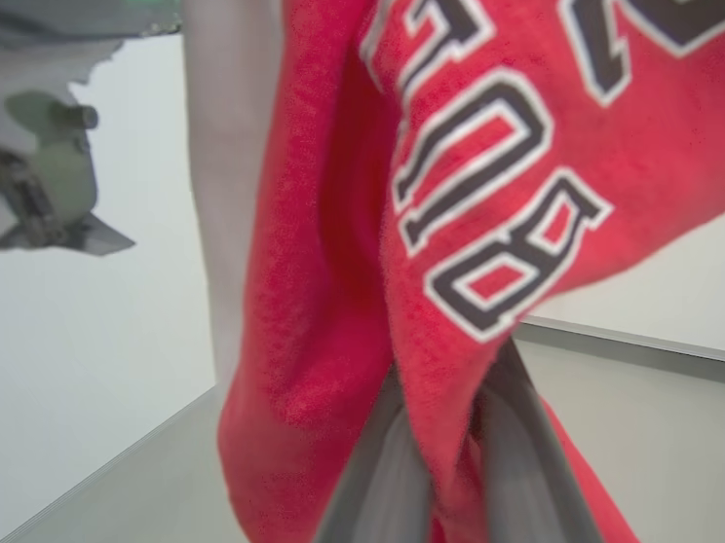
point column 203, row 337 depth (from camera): 883 mm
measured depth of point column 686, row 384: 706 mm
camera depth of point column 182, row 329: 855 mm
